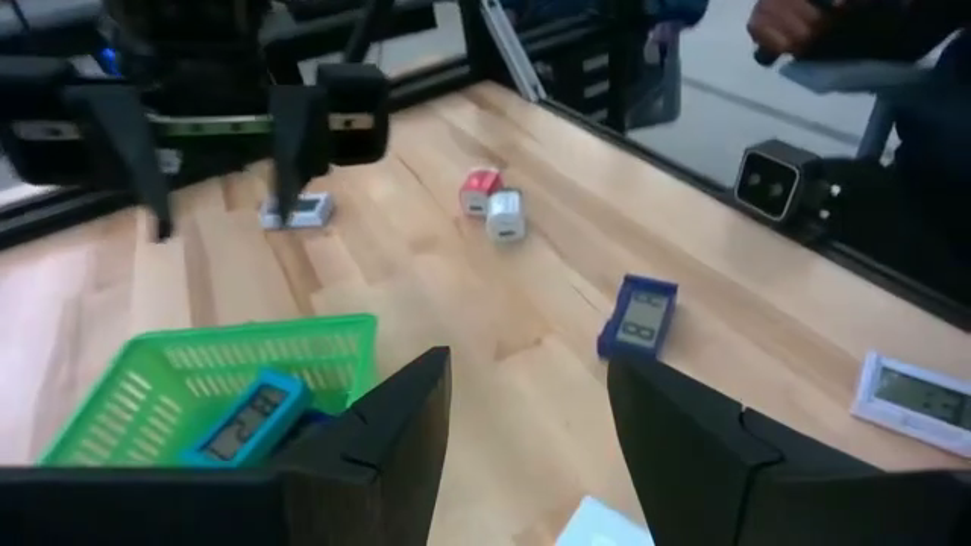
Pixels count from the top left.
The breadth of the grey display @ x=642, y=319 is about 0.8 in.
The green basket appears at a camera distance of 11.4 in.
